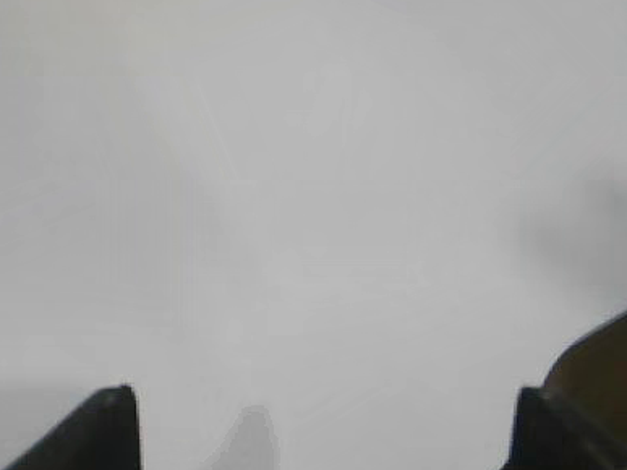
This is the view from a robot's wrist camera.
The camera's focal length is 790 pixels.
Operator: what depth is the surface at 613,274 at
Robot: 10.9 in
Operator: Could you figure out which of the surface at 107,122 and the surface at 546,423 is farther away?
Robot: the surface at 107,122
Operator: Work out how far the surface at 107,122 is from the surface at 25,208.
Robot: 1.8 in
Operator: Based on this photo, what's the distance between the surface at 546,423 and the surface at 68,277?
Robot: 8.4 in
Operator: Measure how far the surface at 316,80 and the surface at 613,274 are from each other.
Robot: 5.2 in
